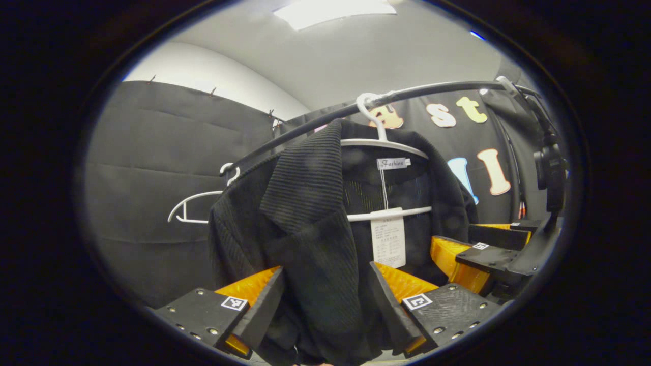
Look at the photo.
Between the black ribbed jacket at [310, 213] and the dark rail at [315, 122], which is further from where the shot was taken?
dark rail

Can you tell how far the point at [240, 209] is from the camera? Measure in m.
0.148

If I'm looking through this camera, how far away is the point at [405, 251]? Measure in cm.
20.1

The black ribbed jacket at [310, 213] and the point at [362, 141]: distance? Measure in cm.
12.7

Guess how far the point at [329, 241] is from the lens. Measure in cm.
12.2

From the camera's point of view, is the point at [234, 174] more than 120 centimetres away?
no

